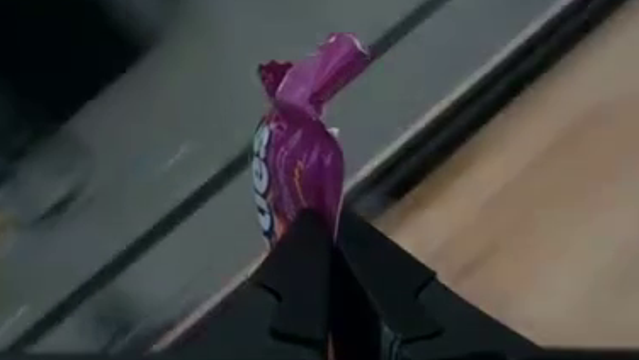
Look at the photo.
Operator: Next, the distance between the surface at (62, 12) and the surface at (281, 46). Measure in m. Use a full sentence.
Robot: The distance separating the surface at (62, 12) and the surface at (281, 46) is roughly 0.85 m.
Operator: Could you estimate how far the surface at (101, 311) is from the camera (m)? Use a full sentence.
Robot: The depth at the surface at (101, 311) is 1.51 m.
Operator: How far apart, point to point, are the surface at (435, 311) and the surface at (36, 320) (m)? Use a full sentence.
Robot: Measured point to point, the surface at (435, 311) and the surface at (36, 320) are 1.77 m apart.
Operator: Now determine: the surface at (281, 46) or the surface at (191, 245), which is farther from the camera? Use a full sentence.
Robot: Of the surface at (281, 46) and the surface at (191, 245), the camera is farther from the surface at (281, 46).
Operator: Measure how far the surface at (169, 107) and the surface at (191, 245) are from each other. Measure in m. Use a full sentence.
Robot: The 3D distance between the surface at (169, 107) and the surface at (191, 245) comes to 0.67 m.
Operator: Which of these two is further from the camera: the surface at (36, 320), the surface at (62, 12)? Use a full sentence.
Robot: Seen from the camera, of the surface at (36, 320) and the surface at (62, 12) the further one is the surface at (62, 12).
